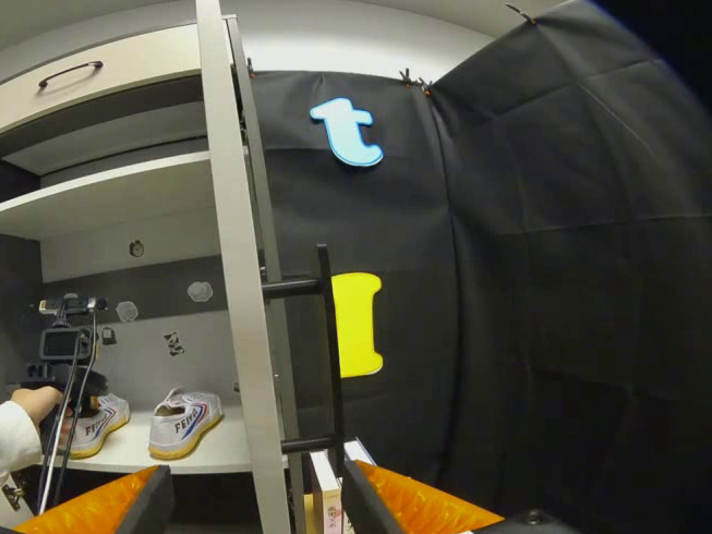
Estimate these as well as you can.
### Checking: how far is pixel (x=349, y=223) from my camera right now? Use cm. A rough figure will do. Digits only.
102

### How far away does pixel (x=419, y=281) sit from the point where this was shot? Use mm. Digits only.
1076

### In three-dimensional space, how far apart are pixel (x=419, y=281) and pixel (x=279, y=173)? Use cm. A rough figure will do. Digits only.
55

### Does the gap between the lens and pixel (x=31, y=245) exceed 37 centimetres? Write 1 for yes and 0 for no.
1

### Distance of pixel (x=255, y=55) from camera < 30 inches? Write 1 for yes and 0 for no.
0

